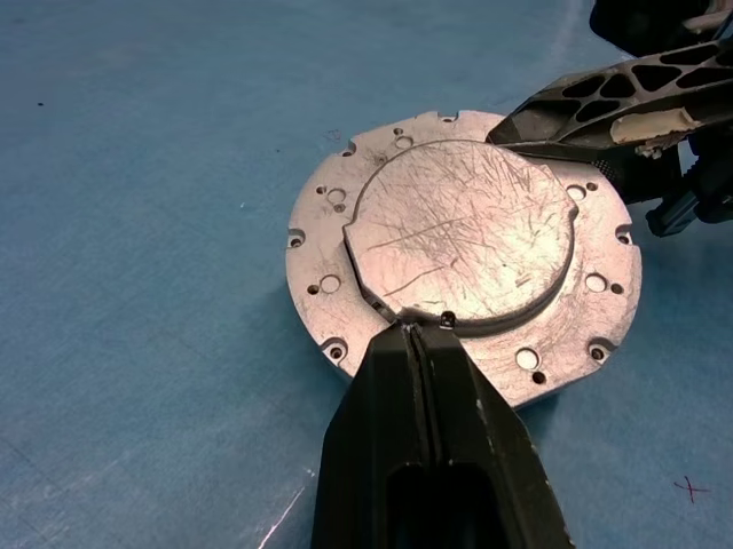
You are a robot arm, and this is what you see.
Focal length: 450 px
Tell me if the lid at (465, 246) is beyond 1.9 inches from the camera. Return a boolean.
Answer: True
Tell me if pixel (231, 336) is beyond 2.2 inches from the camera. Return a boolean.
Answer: True
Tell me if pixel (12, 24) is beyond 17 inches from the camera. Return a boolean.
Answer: False
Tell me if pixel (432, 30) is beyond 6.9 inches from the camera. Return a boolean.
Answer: True
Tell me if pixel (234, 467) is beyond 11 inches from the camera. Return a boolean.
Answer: False
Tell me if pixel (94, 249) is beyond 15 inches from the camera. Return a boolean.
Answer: False
